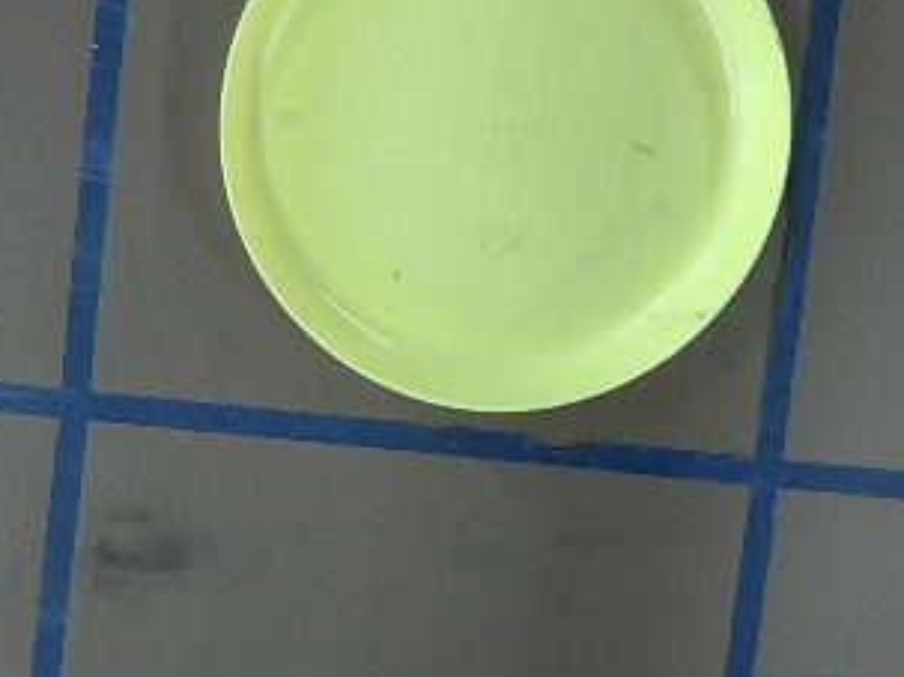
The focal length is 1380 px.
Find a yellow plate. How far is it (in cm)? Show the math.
Location: (505, 114)
Opposite edges: (219, 125), (792, 125)
Apparent span = 792 - 219 = 573 px
Real span ≈ 18.7 cm
Depth = focal length * real span / apparent span = 1380 * 18.7 / 573 = 45.0 cm
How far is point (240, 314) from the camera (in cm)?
46.4
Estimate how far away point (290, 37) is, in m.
0.452
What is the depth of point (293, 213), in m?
0.458
